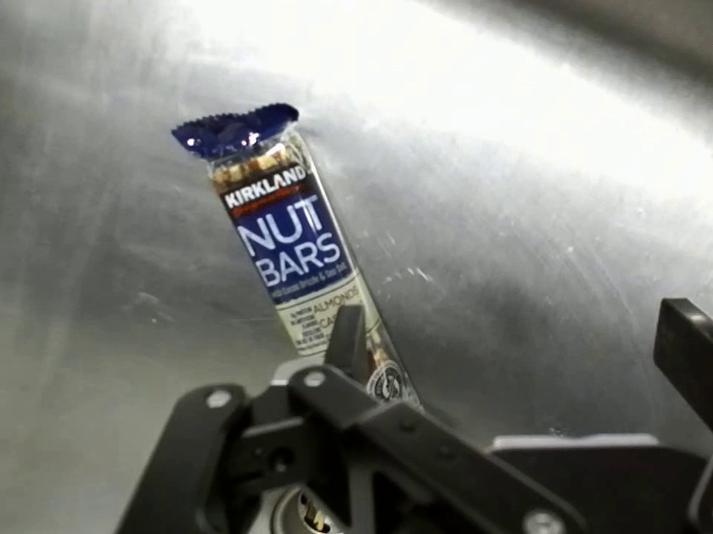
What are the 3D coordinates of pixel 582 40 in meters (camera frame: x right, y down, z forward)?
(0.083, -0.084, 0.192)

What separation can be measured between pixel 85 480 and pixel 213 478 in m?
0.186

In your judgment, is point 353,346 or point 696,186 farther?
point 696,186

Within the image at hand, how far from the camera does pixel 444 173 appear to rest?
0.207 metres

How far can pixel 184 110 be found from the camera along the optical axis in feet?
0.684

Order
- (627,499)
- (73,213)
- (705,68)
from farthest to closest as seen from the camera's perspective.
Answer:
(73,213)
(705,68)
(627,499)

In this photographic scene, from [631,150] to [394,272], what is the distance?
0.340 feet

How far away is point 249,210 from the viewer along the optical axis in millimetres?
196

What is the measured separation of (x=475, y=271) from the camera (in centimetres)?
21.4

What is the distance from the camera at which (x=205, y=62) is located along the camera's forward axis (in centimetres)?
20.5

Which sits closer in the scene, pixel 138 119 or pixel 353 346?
pixel 353 346

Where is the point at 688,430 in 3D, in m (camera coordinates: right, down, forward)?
(0.141, 0.070, 0.220)

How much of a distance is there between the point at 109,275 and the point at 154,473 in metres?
0.150

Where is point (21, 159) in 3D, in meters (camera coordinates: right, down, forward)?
(-0.124, -0.040, 0.215)

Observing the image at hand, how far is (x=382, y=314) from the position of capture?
8.69 inches

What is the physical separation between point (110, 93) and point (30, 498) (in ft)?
0.562

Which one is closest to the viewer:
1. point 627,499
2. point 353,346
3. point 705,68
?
point 627,499

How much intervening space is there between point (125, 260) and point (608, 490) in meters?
0.194

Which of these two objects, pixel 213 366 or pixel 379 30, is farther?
pixel 213 366

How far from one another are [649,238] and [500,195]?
0.063 metres

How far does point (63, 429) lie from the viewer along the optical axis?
23.7 cm

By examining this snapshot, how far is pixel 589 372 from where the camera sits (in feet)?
0.718

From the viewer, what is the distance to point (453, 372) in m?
0.224
